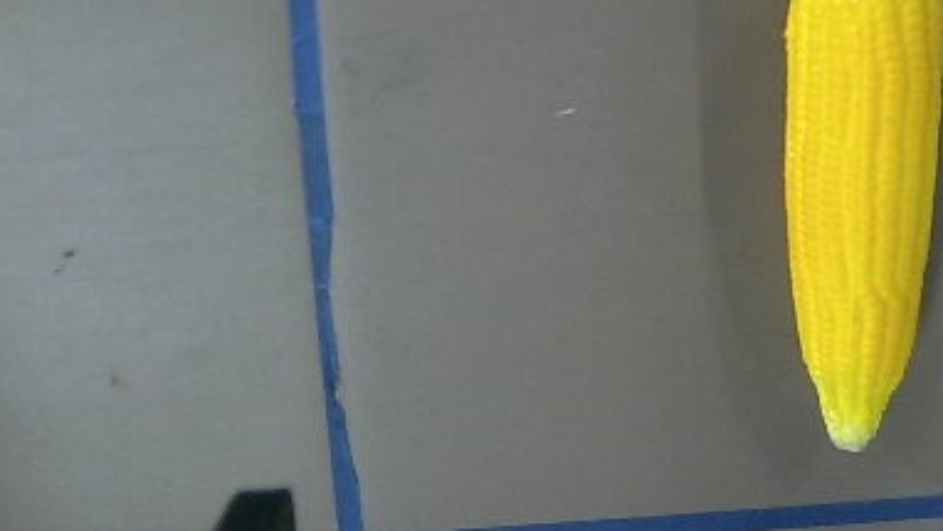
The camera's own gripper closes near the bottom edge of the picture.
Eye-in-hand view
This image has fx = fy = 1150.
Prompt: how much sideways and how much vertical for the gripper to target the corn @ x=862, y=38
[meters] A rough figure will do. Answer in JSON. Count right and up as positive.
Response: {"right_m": 0.08, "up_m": 0.06}

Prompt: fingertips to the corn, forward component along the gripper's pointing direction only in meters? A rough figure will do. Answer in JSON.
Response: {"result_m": 0.21}

